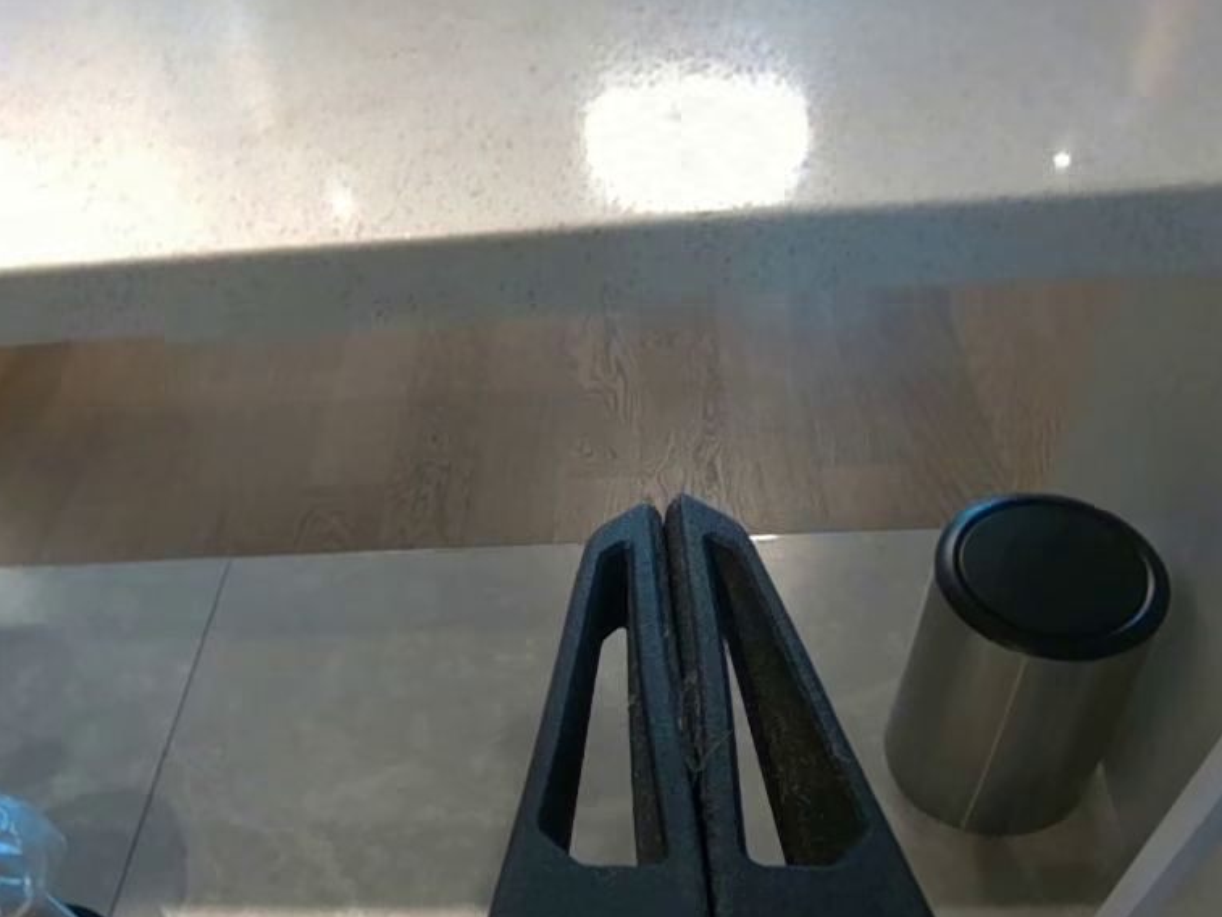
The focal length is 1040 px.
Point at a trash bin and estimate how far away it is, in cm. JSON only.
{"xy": [1048, 596], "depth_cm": 92.1}
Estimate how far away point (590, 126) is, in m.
0.462
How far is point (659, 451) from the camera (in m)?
1.500
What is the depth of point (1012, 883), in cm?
105.0
